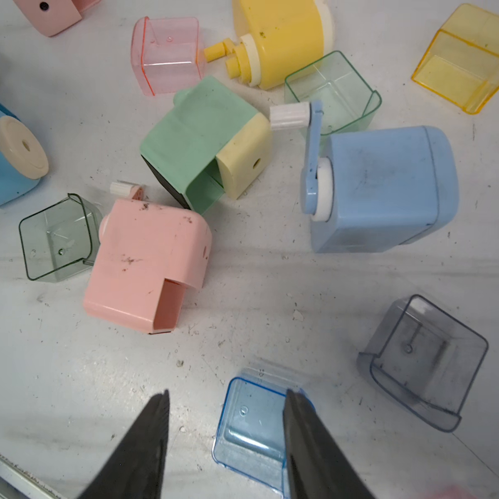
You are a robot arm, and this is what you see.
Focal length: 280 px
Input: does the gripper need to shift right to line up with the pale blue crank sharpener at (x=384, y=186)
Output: yes
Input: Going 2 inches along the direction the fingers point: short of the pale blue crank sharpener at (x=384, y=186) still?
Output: yes
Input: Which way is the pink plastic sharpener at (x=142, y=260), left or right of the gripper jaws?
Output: left
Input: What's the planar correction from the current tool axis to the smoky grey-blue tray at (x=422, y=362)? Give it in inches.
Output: right: 5.4 inches; down: 2.6 inches
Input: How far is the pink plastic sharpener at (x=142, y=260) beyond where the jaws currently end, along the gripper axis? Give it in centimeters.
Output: 9.1 centimeters
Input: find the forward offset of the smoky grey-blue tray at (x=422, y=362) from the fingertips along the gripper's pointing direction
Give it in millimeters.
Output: 81 millimeters
